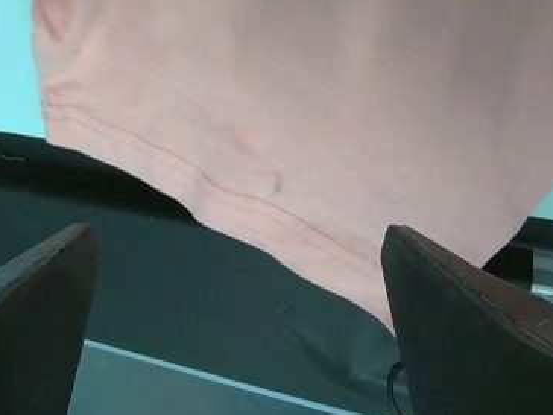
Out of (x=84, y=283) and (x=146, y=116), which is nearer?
(x=84, y=283)

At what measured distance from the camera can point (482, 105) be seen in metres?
0.203

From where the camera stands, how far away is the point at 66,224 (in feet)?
1.047

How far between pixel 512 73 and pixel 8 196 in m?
0.268

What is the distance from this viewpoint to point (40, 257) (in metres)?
0.108

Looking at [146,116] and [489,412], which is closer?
[489,412]

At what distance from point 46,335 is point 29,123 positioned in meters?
0.203

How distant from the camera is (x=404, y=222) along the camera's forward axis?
239mm

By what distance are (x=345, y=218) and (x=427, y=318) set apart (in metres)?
0.130

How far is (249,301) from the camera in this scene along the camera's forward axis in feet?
1.021

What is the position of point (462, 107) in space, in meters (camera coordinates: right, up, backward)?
(0.064, 0.036, -0.205)

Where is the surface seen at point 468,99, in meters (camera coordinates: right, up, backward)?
(0.066, 0.038, -0.203)

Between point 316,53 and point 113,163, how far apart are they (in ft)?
0.372

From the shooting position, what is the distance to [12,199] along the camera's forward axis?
322mm

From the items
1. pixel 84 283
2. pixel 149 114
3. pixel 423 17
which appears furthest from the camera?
pixel 149 114

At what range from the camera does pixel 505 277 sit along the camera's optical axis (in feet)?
0.805

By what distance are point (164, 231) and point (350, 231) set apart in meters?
0.101

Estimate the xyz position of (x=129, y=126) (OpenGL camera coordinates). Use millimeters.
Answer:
(-67, 37, -256)

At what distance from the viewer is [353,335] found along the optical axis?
0.984 ft

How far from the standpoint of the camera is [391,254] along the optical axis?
14.2 centimetres

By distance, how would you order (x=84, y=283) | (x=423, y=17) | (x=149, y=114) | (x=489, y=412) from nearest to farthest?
(x=489, y=412), (x=84, y=283), (x=423, y=17), (x=149, y=114)

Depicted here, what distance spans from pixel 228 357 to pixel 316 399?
59 mm
